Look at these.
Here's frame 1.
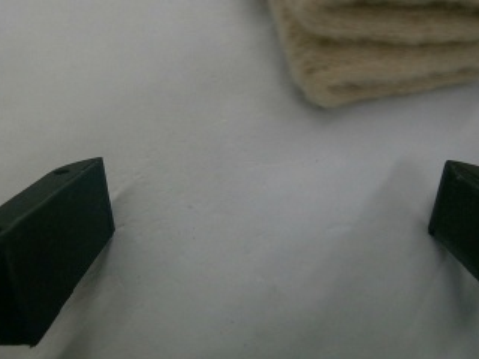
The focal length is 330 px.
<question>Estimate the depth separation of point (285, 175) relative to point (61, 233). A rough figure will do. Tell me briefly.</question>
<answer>About 0.04 meters.</answer>
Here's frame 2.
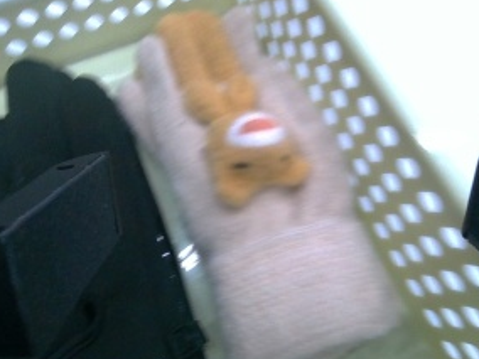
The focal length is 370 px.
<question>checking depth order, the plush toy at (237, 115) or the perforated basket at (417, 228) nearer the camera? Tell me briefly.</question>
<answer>Pretty sure it's the perforated basket.</answer>
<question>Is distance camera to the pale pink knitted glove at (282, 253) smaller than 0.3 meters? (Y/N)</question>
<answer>Y</answer>
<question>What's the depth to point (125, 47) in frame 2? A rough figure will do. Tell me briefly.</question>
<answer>I'd estimate 0.24 meters.</answer>
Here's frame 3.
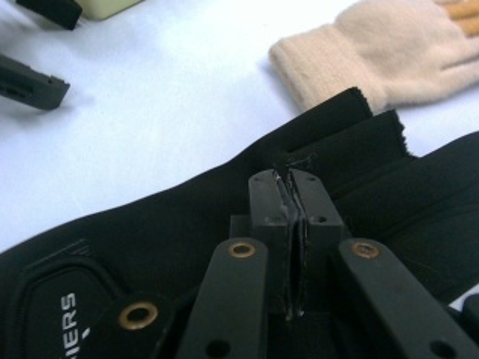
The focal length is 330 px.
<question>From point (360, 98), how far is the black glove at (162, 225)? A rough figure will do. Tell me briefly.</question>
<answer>Estimated: 0.12 meters.</answer>
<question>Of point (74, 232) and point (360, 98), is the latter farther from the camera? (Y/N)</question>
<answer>Y</answer>
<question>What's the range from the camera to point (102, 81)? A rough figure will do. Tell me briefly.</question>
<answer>I'd estimate 0.24 meters.</answer>
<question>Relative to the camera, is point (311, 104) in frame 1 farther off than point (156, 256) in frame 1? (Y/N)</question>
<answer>Y</answer>
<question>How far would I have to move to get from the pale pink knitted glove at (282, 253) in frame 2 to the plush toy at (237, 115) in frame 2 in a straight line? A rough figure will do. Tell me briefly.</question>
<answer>About 0.06 meters.</answer>
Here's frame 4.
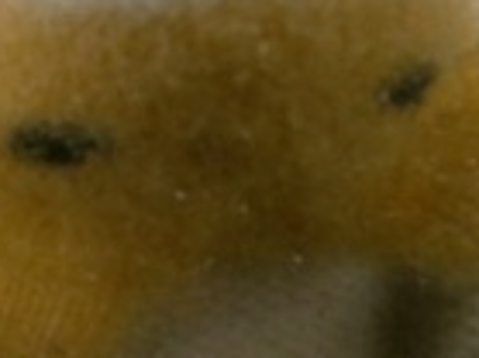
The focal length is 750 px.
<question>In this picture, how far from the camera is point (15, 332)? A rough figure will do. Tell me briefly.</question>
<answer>The depth is 0.06 meters.</answer>
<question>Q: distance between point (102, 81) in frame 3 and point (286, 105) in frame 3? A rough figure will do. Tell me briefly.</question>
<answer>About 0.13 meters apart.</answer>
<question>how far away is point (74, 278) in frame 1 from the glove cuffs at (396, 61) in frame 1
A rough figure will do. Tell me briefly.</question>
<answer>About 0.11 meters apart.</answer>
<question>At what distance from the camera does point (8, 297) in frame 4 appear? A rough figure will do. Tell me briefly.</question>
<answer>Roughly 0.06 meters from the viewpoint.</answer>
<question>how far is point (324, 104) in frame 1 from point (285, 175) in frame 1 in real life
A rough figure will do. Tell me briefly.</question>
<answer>About 0.03 meters apart.</answer>
